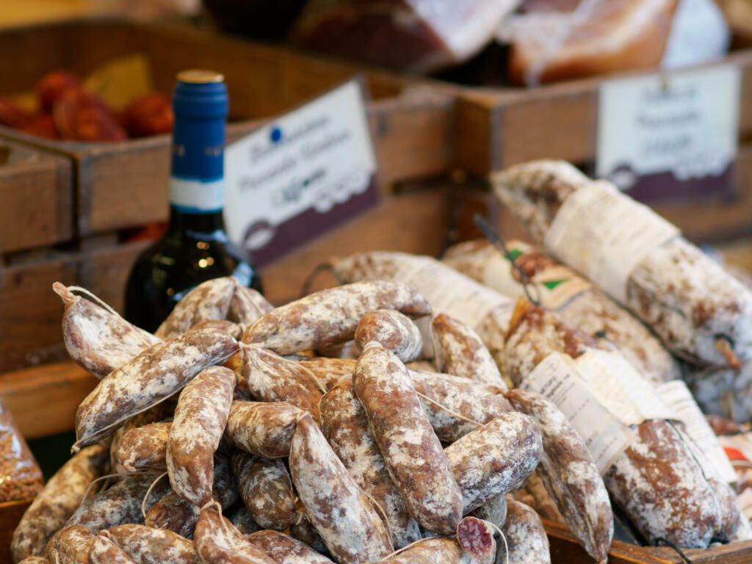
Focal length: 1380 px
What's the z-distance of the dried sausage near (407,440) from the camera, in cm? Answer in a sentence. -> The range from the camera to the dried sausage near (407,440) is 68.1 cm.
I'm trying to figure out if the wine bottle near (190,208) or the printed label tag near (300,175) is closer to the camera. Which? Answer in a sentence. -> Between the wine bottle near (190,208) and the printed label tag near (300,175), the one closer to the camera is the wine bottle.
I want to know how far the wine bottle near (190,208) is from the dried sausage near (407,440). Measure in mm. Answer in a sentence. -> The Euclidean distance from the wine bottle near (190,208) to the dried sausage near (407,440) measures 234 mm.
